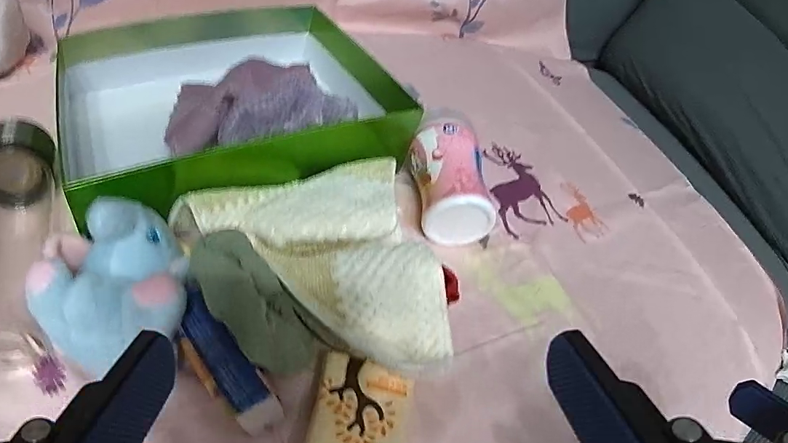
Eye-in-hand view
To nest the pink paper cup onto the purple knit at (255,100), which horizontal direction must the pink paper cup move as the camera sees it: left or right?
left
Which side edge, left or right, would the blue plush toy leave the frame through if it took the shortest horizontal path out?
left
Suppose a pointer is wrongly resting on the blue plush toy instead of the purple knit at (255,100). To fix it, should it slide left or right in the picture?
right
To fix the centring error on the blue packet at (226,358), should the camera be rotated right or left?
left
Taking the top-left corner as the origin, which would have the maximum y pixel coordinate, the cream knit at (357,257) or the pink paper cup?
the cream knit
